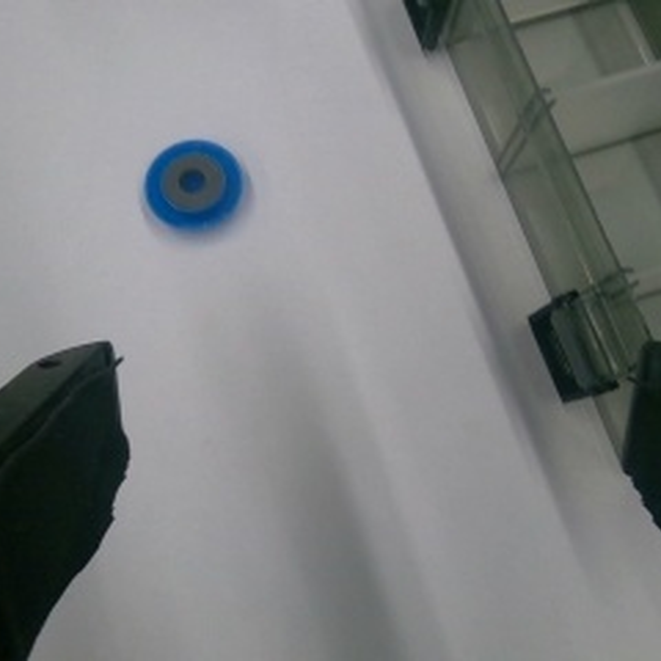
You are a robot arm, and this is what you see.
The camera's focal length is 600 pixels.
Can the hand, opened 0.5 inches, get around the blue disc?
no

